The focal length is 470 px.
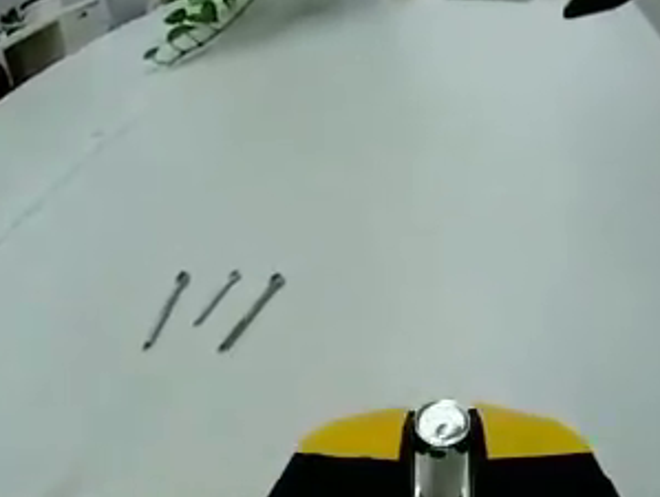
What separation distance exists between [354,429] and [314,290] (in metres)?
0.139

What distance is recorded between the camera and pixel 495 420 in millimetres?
97

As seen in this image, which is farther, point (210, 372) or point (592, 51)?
point (592, 51)

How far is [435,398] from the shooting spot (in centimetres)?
17.7

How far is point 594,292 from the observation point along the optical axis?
0.196m

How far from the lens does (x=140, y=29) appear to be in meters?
0.925

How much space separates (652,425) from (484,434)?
0.106 metres

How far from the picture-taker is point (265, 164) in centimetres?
33.9

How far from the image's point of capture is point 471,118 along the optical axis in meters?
0.343

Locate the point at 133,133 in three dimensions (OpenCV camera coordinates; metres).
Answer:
(-0.206, -0.110, 0.438)

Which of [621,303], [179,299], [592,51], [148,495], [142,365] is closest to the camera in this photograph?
[148,495]

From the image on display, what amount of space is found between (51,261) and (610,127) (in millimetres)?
432

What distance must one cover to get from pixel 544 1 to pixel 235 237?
66.1 cm

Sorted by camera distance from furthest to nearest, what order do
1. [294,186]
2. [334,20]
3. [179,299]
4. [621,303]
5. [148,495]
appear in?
[334,20] → [294,186] → [179,299] → [621,303] → [148,495]

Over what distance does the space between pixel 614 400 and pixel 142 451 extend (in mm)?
199

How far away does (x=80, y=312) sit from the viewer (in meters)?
0.253

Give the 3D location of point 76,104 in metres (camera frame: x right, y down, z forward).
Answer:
(-0.373, -0.187, 0.573)

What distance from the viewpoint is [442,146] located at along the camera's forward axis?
0.317 meters

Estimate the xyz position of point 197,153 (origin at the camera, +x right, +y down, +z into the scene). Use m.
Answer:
(-0.113, -0.076, 0.374)

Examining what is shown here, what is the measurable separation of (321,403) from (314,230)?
0.112 meters

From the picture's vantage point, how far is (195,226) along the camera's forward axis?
29.7 cm

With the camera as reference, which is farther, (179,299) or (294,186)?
(294,186)

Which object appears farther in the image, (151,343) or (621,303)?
(151,343)
